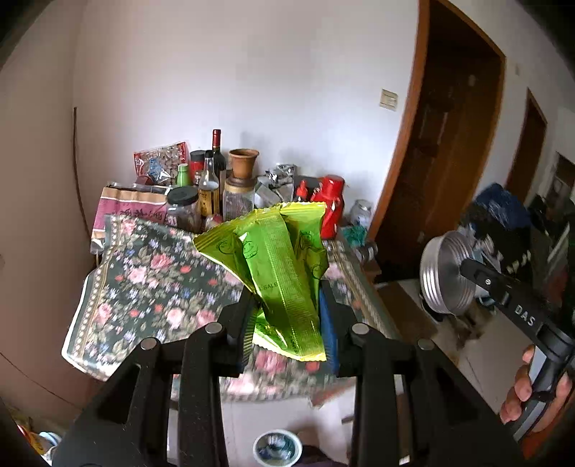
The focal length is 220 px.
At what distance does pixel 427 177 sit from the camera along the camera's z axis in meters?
1.50

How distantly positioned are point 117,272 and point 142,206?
236 millimetres

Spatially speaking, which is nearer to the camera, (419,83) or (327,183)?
(327,183)

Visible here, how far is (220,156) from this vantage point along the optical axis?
2.179 ft

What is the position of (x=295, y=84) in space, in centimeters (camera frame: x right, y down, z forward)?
(3.0, -55.5, 69.8)

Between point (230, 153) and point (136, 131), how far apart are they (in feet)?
1.62

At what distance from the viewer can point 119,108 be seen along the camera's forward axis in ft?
1.92

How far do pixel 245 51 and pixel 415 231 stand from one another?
1809 millimetres

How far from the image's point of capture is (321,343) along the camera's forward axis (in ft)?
0.34

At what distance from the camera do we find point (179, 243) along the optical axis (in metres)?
0.56

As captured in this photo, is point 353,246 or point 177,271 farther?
point 353,246

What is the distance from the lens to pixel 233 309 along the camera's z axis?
9.2 centimetres

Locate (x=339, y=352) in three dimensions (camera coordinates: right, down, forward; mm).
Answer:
(18, 42, 67)

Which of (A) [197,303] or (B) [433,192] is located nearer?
(A) [197,303]

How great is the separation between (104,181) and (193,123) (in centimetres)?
51.0

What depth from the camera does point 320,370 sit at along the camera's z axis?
349 millimetres

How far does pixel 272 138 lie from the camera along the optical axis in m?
0.81

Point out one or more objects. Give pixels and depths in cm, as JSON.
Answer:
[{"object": "green wrapper", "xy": [280, 273], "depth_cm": 10.7}]
